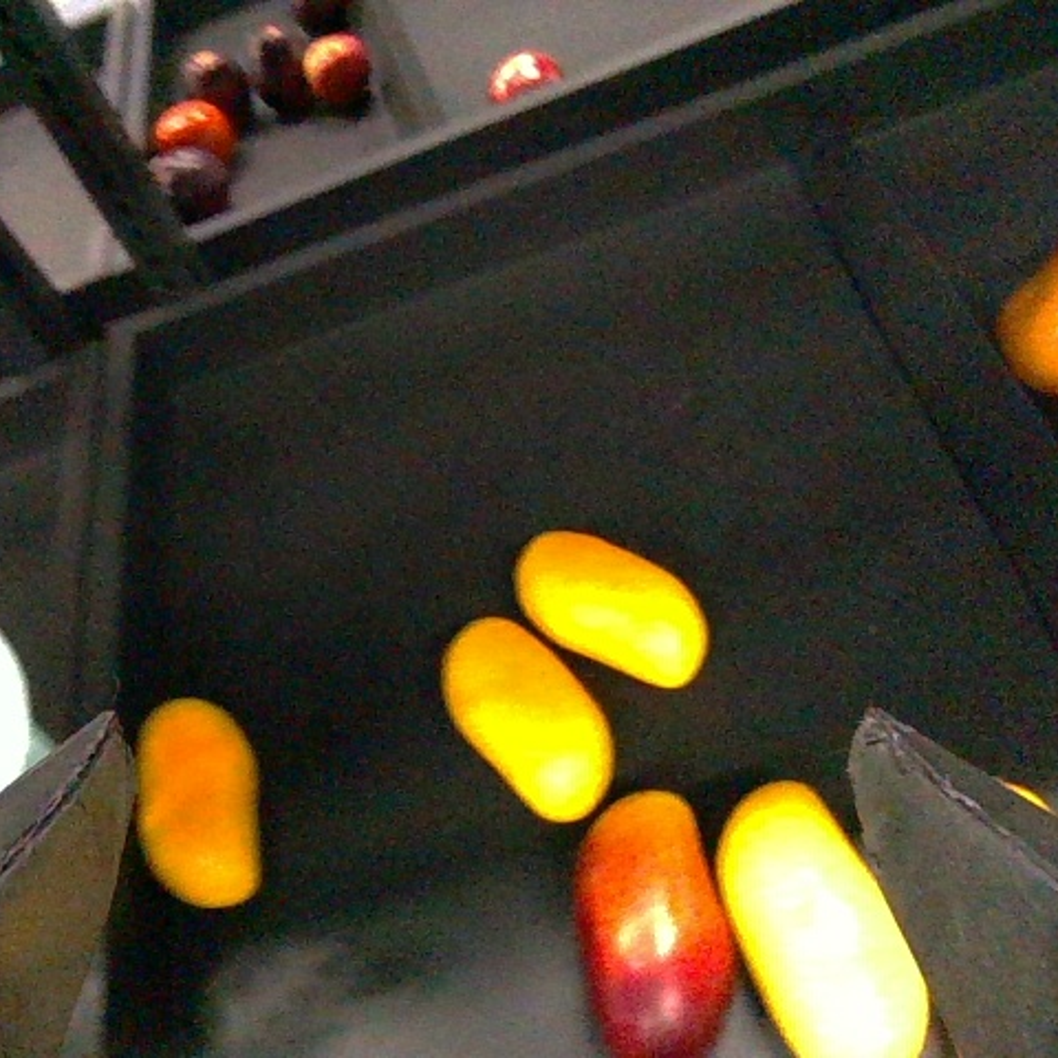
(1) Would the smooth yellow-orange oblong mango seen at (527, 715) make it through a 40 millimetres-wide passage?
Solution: No
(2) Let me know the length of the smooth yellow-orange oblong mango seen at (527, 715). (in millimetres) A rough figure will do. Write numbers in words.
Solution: One hundred fourteen millimetres
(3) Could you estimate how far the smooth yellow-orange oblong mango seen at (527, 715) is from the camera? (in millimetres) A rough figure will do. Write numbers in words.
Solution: Four hundred forty-eight millimetres
